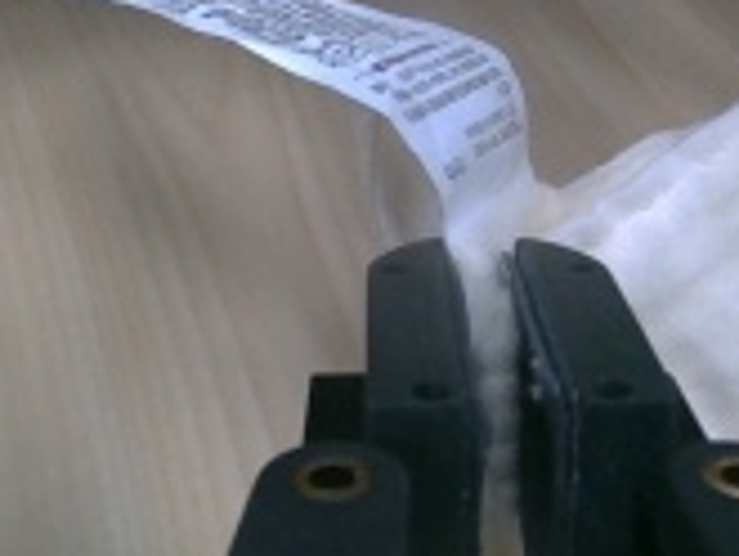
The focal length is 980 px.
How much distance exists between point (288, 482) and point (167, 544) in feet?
0.277

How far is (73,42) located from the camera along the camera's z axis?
0.719 feet

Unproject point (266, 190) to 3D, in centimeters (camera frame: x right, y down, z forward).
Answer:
(-1.9, -1.6, 18.2)

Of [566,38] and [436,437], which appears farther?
[566,38]

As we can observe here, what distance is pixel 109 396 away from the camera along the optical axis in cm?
16.5

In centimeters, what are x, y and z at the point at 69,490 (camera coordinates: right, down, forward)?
(-4.8, 3.4, 15.7)

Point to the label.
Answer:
[230,6]

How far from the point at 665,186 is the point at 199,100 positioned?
0.321 feet

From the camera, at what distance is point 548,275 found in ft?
0.324

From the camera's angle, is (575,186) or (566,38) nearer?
(575,186)

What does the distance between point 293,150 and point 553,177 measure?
50 millimetres

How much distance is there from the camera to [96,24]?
22.1 centimetres

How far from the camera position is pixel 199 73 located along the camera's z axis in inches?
8.02

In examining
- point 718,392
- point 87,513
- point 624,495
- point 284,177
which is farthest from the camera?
point 284,177

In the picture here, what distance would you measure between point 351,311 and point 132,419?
0.040 meters

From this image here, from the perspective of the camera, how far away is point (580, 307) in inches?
3.62

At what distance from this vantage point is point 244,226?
0.585ft

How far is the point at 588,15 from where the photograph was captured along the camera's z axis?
0.617 feet
